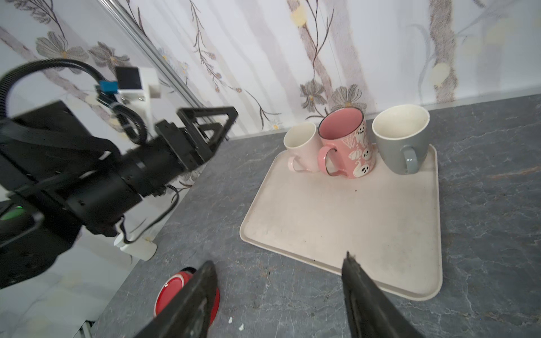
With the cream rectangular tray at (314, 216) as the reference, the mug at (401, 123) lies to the right in the picture.
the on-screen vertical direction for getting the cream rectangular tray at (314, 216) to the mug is up
